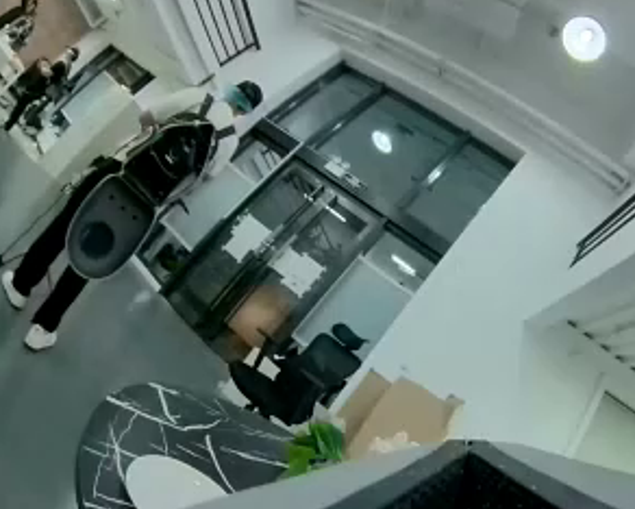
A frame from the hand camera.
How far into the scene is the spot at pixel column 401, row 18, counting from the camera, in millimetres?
Close to 4399 millimetres.
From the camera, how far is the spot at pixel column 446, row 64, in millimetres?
I'd say 4023 millimetres.
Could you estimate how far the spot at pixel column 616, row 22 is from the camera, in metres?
Maybe 2.040 metres.
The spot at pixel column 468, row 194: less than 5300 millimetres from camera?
yep
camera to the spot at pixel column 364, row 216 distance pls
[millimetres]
Depth: 4147 millimetres.
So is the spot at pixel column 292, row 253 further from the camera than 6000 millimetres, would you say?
nope
